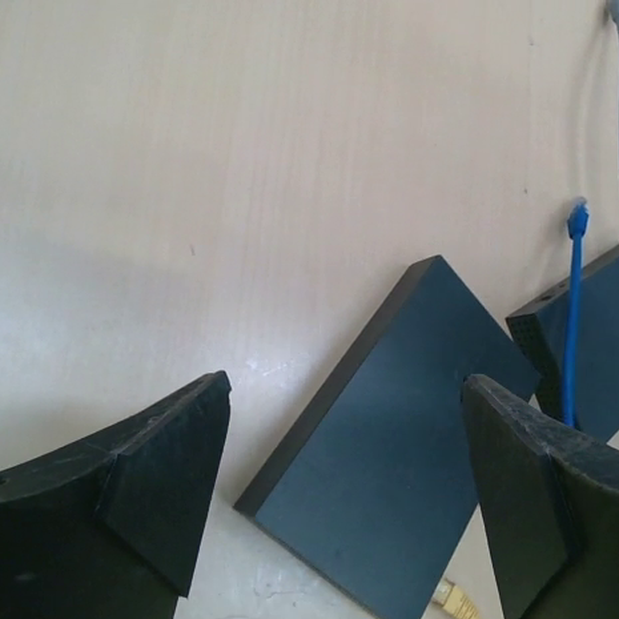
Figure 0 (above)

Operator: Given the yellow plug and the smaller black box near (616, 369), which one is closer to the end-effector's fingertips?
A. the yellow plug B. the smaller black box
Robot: A
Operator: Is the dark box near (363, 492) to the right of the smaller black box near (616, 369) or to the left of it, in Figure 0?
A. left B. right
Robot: A
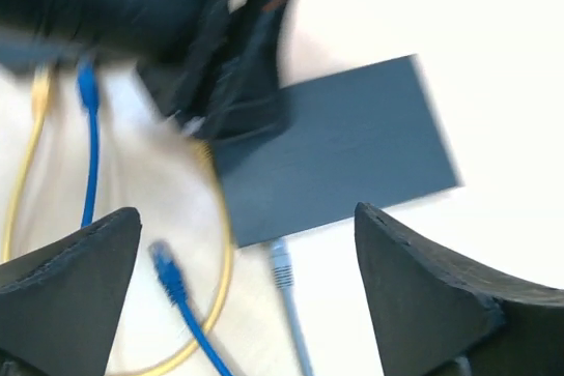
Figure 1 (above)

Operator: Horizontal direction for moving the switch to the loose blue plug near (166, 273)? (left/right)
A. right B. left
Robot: B
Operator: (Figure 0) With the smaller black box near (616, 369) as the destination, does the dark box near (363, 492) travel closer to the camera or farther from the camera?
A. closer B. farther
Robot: B
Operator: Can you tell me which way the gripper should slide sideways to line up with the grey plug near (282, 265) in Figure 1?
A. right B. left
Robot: A
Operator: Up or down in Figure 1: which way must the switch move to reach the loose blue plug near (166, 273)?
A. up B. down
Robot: B
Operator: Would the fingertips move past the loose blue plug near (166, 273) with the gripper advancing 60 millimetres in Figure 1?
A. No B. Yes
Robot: B
